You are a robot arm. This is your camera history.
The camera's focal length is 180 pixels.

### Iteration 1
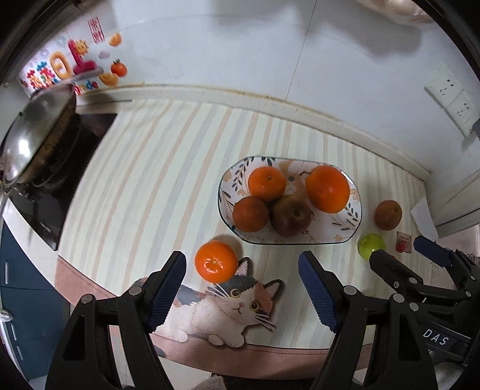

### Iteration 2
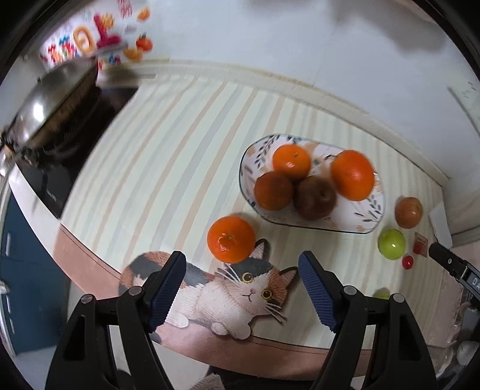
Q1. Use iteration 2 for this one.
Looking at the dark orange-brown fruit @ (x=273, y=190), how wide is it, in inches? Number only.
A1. 2.1

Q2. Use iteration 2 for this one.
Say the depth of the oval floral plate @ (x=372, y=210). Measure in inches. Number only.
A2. 11.0

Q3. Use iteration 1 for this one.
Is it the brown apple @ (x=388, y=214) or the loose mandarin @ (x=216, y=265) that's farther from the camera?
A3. brown apple

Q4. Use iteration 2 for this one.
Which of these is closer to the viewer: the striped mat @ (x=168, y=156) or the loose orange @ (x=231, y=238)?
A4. loose orange

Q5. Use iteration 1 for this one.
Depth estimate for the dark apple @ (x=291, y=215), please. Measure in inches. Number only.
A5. 10.2

